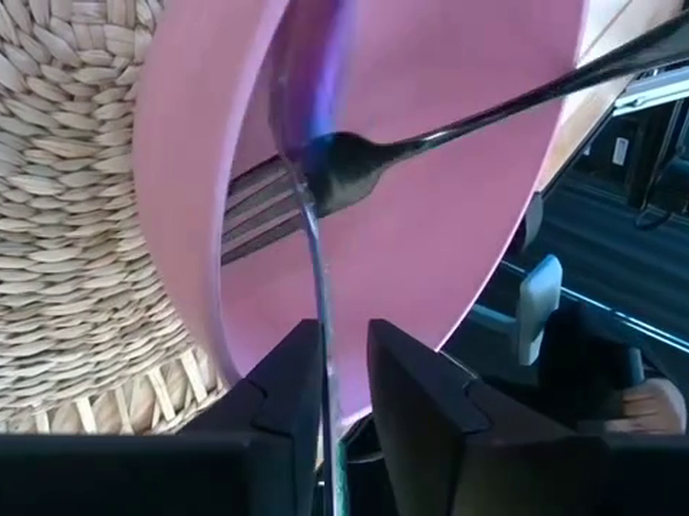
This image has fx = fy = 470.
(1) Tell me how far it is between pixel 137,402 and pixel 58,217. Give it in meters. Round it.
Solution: About 0.09 m.
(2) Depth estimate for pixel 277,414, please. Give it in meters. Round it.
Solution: About 0.06 m.
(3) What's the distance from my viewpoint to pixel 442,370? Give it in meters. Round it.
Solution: About 0.08 m.
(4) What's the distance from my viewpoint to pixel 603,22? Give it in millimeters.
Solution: About 351 mm.
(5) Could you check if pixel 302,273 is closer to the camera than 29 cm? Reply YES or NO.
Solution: YES.
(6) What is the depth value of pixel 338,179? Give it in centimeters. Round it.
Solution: About 14 cm.
